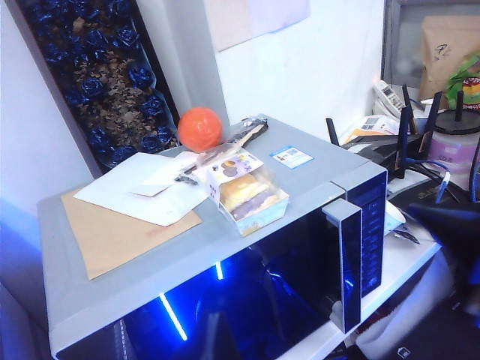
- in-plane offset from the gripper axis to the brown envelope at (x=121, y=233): 0.157 meters left and 0.197 meters down
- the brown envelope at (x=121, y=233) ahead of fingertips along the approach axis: 0.290 meters
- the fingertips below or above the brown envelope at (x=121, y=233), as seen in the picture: below
